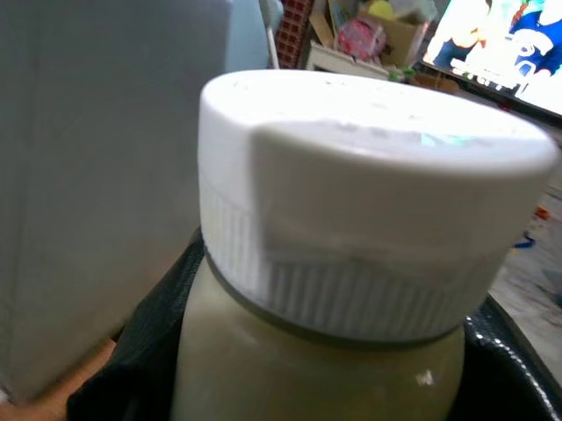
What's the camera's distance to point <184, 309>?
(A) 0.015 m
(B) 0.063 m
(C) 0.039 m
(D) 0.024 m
(B) 0.063 m
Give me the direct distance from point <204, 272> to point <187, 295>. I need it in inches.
0.2 in
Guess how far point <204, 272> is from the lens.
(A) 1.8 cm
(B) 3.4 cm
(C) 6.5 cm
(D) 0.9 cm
(C) 6.5 cm
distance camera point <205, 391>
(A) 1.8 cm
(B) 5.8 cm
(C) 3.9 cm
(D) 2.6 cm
(B) 5.8 cm
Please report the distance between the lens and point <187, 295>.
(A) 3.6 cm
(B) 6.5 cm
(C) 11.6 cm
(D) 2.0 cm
(B) 6.5 cm
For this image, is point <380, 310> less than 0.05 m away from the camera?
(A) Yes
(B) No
(B) No
